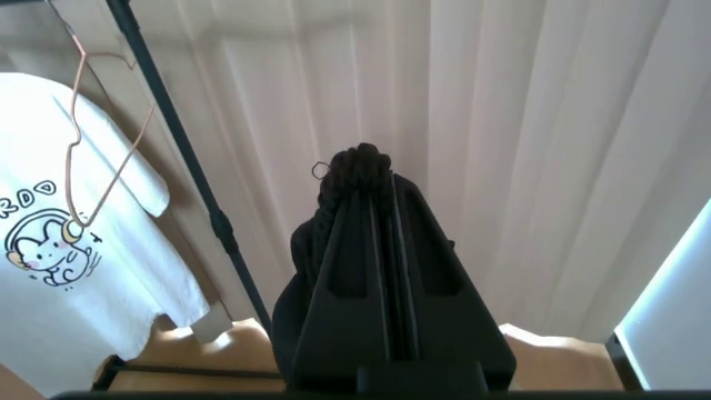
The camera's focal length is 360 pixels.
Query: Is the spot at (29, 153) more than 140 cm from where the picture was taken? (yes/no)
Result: no
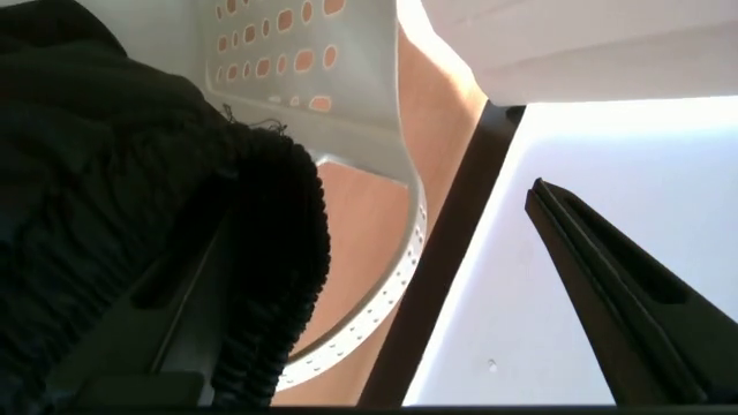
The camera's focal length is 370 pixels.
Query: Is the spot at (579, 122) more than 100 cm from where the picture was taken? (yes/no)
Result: no
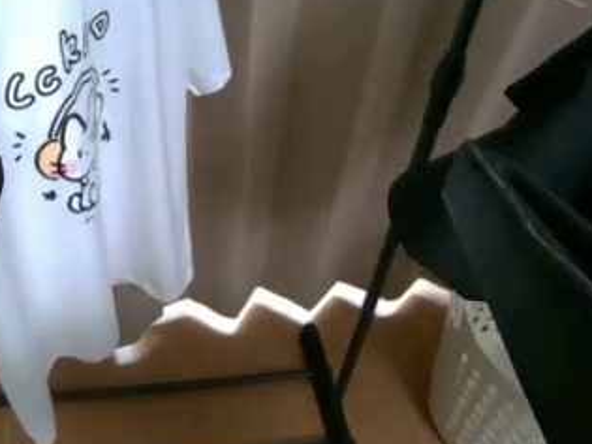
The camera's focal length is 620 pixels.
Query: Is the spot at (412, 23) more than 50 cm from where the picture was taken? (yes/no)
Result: yes
